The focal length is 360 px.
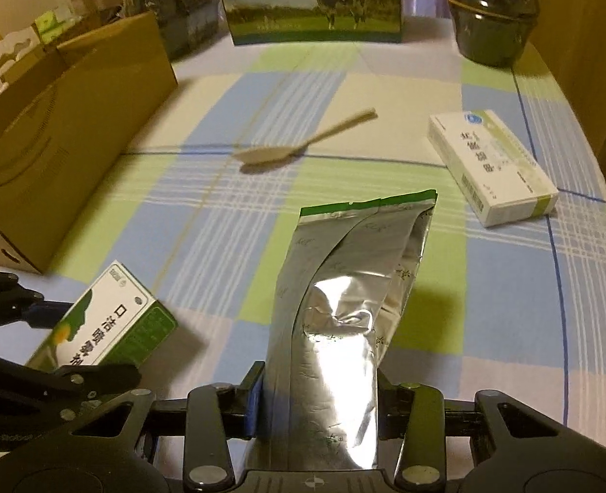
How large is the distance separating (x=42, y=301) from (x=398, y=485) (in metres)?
0.225

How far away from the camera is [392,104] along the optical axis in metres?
0.367

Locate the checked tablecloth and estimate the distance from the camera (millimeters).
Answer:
(509, 286), 220 millimeters

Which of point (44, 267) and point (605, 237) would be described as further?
point (44, 267)

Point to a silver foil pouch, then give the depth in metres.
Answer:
(354,277), 0.118 metres

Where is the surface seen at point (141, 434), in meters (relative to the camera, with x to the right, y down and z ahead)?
(-0.036, 0.040, 0.067)

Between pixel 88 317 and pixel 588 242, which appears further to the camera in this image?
pixel 588 242

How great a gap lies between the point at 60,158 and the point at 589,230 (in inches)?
19.34

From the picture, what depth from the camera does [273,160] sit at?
333 millimetres

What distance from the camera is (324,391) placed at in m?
0.099

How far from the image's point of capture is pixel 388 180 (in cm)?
29.6

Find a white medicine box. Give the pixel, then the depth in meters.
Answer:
(490, 170), 0.258 meters

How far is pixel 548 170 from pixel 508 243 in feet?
0.376

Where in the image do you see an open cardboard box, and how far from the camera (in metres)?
[53,151], 0.286 metres

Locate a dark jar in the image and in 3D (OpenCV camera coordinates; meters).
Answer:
(492, 13), at (0.229, -0.297, 0.339)

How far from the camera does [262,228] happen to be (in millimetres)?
283

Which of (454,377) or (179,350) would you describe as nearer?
(454,377)

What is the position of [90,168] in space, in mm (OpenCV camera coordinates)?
(-231, -90, 343)

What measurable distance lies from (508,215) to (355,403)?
0.717 ft

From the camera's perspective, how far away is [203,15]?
53.7cm

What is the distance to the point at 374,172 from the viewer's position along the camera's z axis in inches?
12.01

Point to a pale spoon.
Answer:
(300, 145)

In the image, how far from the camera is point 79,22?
38.14 inches
